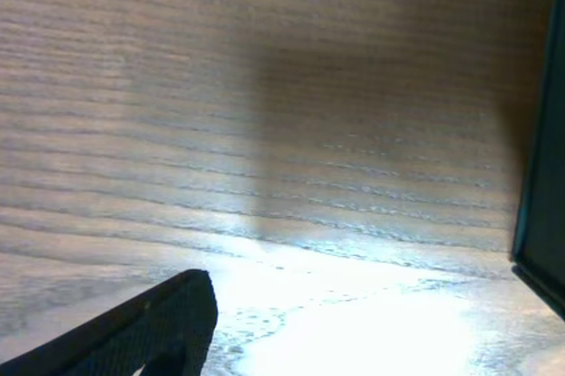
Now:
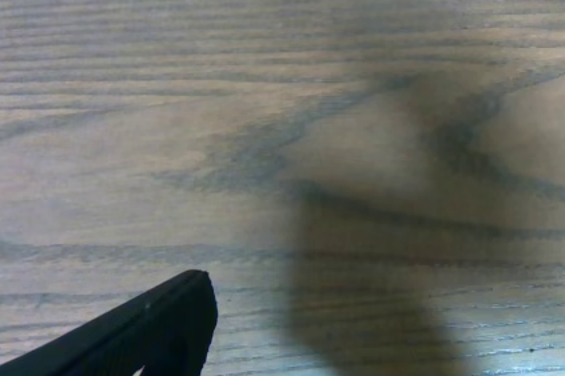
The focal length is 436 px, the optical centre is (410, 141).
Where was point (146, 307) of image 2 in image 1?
on the gripper
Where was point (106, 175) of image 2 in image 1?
out of view
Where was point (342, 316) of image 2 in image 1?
out of view
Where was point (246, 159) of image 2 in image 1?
out of view
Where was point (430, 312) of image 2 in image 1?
out of view
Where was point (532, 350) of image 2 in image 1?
out of view
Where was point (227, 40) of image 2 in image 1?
out of view
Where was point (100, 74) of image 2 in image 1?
out of view
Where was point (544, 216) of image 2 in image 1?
out of view
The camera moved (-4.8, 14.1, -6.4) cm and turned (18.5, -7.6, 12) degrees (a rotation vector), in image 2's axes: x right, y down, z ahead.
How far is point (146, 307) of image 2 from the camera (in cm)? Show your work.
Match in image 1: it moves with the camera, so can't triangulate
Depth: about 7.5 cm
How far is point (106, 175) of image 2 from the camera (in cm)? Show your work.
Match in image 1: out of view, so can't triangulate
Depth: about 19.8 cm
